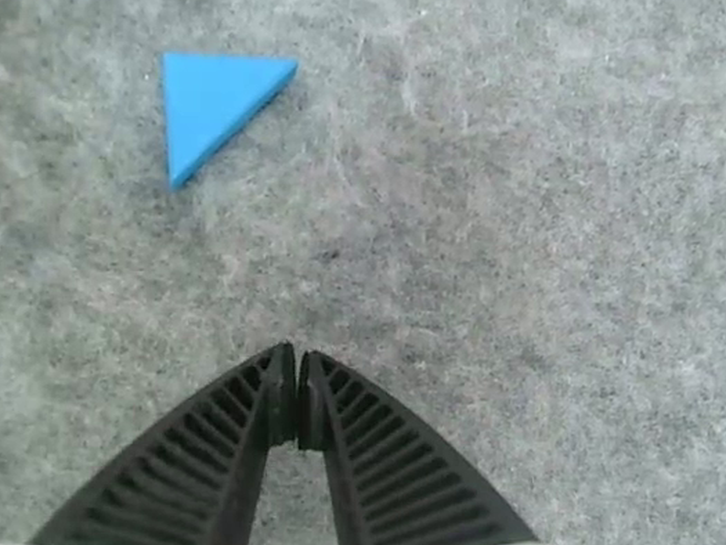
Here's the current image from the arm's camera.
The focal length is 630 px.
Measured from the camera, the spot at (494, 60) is 8 inches away.
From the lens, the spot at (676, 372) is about 8 inches away.
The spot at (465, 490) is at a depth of 4 inches.
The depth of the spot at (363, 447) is 4 inches.
